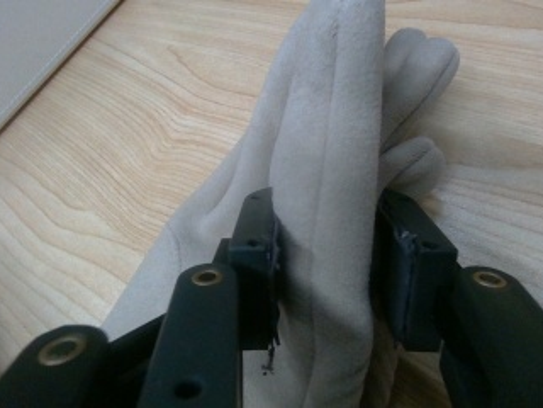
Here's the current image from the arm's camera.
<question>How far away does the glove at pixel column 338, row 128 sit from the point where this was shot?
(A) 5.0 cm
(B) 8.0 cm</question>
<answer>(B) 8.0 cm</answer>
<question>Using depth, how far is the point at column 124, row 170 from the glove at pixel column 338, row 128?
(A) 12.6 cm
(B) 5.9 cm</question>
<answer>(A) 12.6 cm</answer>
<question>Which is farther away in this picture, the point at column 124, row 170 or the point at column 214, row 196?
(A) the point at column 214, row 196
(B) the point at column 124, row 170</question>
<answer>(B) the point at column 124, row 170</answer>
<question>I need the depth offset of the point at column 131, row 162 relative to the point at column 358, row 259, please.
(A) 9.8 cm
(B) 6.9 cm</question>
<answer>(A) 9.8 cm</answer>
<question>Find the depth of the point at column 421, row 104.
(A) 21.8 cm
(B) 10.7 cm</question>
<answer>(B) 10.7 cm</answer>
